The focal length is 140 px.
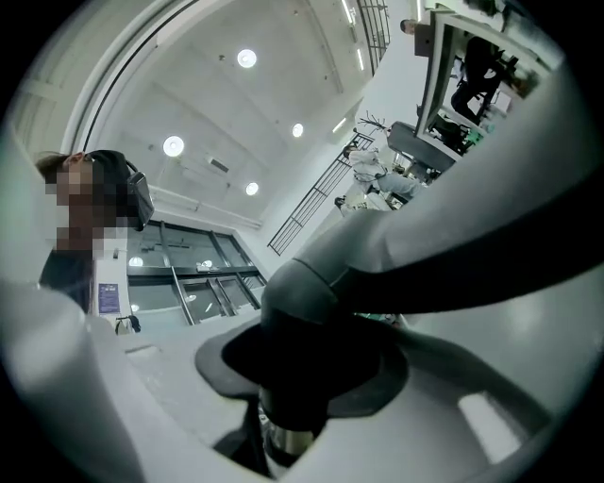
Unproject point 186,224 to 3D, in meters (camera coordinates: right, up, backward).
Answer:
(-3.532, 0.497, -3.606)

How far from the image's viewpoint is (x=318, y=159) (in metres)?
5.283

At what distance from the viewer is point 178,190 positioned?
326.7cm

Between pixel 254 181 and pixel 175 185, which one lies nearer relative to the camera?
pixel 175 185

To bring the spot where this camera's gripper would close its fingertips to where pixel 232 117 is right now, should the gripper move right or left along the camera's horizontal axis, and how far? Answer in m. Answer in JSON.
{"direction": "left", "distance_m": 1.991}

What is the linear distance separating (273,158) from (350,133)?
3.295 metres

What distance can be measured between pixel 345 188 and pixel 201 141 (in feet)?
15.808

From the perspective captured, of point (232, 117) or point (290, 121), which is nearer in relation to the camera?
point (232, 117)

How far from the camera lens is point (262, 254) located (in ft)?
16.777

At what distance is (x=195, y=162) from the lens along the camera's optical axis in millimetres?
3207

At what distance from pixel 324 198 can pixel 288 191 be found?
1.557m

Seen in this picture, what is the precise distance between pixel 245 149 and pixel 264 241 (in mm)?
3558

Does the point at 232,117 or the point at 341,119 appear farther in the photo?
the point at 341,119

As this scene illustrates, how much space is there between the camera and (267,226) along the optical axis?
5.923 m

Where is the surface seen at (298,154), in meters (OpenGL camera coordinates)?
(-0.185, 3.599, -5.426)

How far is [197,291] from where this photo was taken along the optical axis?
2527mm

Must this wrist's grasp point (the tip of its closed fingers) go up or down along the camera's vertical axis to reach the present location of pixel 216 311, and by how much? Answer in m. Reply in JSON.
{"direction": "down", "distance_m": 1.413}

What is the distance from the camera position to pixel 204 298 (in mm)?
2528

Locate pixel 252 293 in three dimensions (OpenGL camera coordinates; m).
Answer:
(-1.334, -1.410, -3.517)

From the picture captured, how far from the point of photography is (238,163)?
4.173 metres

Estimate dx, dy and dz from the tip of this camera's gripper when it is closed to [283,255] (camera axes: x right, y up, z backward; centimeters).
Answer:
(-76.5, -53.1, -547.4)

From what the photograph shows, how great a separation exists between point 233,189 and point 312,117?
412.7 cm

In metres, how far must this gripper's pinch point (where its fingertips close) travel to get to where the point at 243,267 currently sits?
4.512

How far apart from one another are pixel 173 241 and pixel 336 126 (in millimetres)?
7238

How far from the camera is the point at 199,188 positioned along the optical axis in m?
3.730
